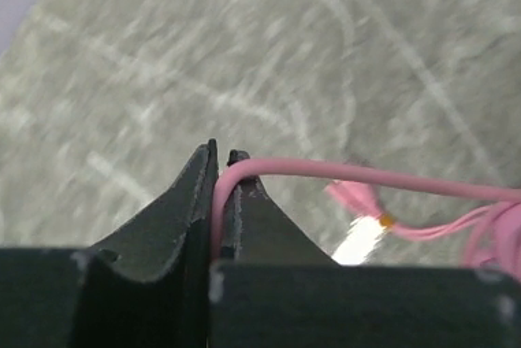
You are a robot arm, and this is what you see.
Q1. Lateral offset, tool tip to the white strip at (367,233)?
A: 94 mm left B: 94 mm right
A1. B

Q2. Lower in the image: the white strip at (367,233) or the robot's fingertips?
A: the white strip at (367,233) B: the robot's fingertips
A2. A

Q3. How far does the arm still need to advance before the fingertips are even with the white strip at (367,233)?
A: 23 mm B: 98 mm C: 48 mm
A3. B

